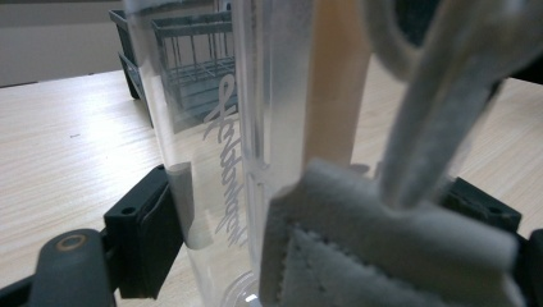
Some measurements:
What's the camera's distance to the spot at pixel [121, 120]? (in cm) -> About 31.2 centimetres.
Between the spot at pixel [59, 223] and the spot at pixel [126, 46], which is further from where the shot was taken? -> It would be the spot at pixel [126, 46].
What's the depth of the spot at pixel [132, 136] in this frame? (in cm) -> Estimated at 28.5 centimetres.
